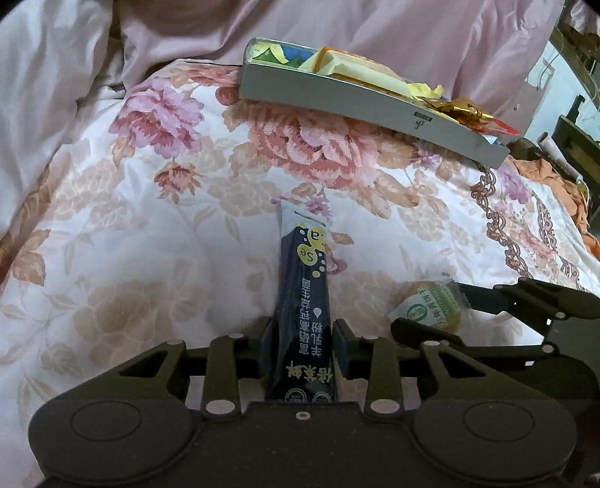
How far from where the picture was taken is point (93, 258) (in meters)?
0.148

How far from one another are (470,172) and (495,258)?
12.2 centimetres

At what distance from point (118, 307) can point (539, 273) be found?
18.06 inches

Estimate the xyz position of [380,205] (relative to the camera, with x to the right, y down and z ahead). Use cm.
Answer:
(7.7, -5.4, 27.1)

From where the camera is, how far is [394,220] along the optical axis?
10.37 inches

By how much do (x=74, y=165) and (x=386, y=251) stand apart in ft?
1.013

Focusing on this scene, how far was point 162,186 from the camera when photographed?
208 mm

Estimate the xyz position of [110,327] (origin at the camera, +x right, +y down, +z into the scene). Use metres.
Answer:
(-0.105, 0.037, 0.123)

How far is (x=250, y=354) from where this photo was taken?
10.0cm

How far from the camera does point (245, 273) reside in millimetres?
177

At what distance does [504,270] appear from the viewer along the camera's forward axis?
27.1cm

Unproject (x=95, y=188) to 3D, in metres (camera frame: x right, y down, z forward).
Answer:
(-0.182, -0.062, 0.190)

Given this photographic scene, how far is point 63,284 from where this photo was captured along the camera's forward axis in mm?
125

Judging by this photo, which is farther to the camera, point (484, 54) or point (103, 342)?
point (484, 54)

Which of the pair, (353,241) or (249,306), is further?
(353,241)

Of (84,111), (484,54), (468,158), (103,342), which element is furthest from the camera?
(484,54)

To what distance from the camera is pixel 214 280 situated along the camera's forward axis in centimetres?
16.5

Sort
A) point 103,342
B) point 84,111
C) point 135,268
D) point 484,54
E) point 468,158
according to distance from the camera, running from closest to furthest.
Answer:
point 103,342 → point 135,268 → point 84,111 → point 468,158 → point 484,54

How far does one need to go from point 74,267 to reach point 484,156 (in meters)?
0.429

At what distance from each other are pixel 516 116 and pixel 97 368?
116.8 centimetres

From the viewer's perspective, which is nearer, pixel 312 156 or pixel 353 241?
pixel 353 241

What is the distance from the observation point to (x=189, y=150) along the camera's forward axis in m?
0.238
